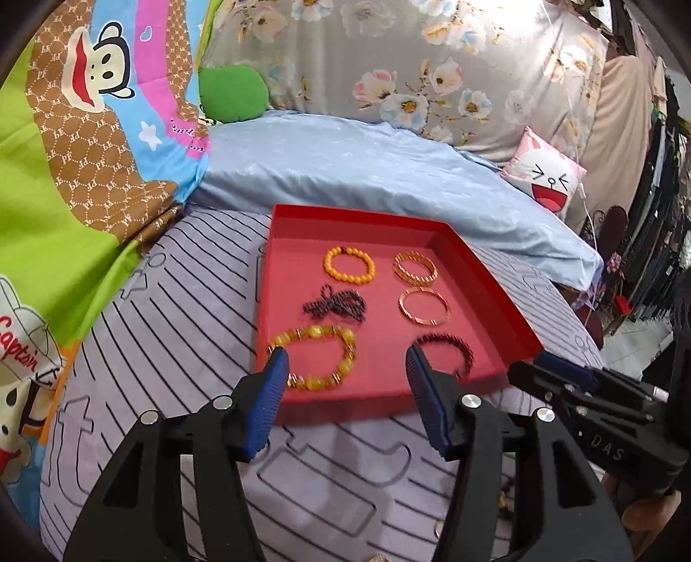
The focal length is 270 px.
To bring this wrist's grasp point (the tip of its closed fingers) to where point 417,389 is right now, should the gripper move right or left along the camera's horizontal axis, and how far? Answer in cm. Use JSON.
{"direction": "right", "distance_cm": 2.9}

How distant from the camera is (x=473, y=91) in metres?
0.875

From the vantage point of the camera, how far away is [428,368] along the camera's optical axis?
96mm

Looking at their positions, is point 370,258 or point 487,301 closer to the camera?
point 487,301

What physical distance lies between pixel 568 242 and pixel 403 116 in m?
0.878

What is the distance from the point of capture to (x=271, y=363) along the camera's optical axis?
10.0 centimetres

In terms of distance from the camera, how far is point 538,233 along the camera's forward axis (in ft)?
1.740

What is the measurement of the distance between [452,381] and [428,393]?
11mm

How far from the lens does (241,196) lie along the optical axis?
0.427 meters

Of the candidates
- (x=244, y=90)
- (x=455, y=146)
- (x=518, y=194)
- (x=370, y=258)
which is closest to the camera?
(x=370, y=258)

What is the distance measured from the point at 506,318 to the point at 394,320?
121mm

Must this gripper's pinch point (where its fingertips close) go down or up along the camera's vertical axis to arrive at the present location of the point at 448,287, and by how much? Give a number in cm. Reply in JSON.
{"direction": "up", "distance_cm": 2.7}

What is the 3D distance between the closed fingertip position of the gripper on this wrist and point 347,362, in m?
0.080

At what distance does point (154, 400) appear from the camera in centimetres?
14.4

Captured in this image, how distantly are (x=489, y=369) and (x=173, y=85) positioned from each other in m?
0.780

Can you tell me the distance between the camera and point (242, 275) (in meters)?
0.268

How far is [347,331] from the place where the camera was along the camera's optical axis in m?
0.228

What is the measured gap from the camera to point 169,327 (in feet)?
0.643

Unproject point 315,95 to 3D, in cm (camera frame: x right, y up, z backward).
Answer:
(-13.0, 80.2, -94.2)

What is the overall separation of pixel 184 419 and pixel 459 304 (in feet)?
0.972

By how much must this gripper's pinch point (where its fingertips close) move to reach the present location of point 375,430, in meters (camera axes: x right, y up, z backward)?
(0.022, -0.073, -0.038)

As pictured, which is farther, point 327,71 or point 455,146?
point 455,146

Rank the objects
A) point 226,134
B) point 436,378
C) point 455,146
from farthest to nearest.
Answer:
point 455,146, point 226,134, point 436,378

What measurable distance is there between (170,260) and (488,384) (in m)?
0.342

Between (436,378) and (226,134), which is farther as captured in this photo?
(226,134)

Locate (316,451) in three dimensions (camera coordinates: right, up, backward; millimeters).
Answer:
(-20, -114, -150)

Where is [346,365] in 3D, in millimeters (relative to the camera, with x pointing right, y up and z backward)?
(0, -66, -202)
